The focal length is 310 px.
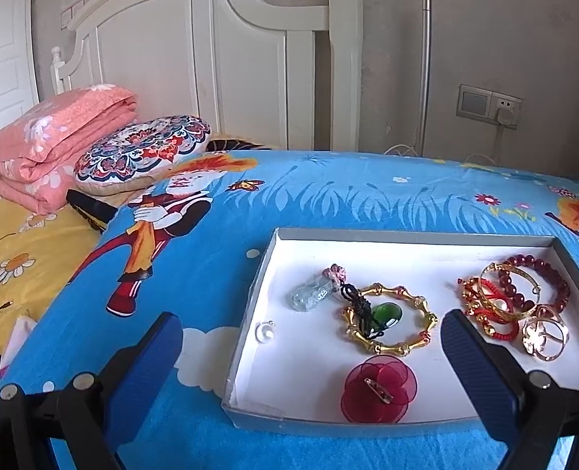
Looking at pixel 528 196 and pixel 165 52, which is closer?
pixel 528 196

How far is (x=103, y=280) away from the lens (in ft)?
0.91

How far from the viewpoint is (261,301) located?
225 millimetres

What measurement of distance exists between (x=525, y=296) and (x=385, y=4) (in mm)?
749

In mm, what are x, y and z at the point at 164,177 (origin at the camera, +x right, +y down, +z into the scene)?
(-191, -87, 448)

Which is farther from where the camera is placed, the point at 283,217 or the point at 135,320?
the point at 283,217

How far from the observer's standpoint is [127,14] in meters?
0.83

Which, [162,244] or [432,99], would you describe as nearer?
[162,244]

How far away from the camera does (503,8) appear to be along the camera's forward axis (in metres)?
0.48

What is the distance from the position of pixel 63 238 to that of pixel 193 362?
0.68 m

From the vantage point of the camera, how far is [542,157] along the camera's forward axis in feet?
2.08

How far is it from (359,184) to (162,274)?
0.872 ft

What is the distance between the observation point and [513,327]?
0.19 metres

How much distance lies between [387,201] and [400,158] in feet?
0.46

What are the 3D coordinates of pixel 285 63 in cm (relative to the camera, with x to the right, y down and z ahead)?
(-1.7, -46.0, 76.1)

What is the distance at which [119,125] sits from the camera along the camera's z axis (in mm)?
958

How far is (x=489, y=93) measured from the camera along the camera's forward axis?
62.3 cm

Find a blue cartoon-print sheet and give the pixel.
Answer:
(364, 197)
